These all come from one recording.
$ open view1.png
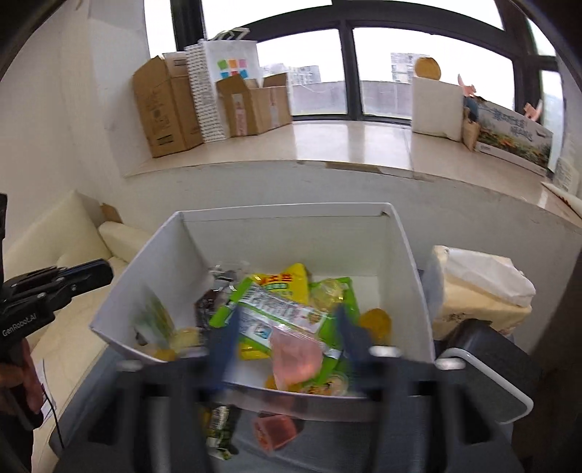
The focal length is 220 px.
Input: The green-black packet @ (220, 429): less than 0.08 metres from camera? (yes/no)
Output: no
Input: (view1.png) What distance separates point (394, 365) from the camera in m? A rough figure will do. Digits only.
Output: 0.07
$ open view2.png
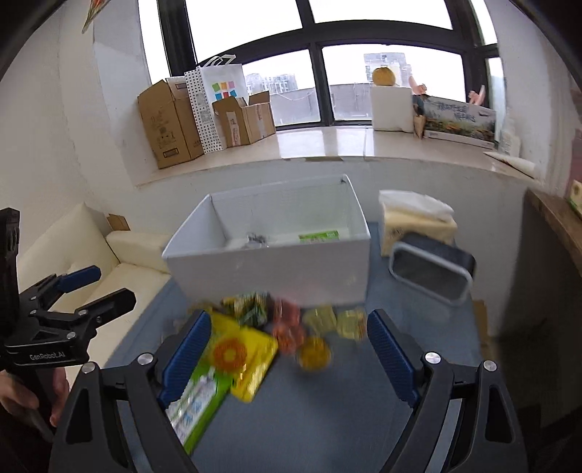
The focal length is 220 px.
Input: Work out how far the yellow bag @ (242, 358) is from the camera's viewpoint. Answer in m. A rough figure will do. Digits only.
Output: 0.25
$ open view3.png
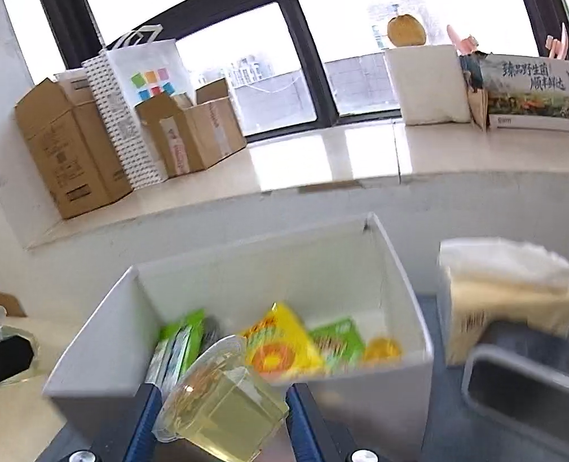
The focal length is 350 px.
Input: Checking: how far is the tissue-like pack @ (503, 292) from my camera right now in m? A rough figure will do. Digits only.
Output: 0.25
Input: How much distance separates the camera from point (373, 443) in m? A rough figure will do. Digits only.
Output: 0.20
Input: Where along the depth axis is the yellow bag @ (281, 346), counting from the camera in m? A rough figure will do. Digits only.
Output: 0.33
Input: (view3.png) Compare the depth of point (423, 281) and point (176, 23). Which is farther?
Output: point (176, 23)
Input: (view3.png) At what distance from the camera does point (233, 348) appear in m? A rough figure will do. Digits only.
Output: 0.11
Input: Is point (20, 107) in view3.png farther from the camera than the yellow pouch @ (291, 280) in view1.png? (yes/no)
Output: yes
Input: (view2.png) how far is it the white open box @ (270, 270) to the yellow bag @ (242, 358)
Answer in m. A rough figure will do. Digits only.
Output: 0.12
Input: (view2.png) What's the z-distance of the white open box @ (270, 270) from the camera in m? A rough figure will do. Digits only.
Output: 0.28
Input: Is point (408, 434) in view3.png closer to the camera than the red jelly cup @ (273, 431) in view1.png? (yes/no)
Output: no
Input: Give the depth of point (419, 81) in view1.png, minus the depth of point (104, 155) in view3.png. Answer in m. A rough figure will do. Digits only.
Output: -0.38
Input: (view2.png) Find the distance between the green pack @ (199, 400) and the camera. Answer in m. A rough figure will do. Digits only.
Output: 0.21
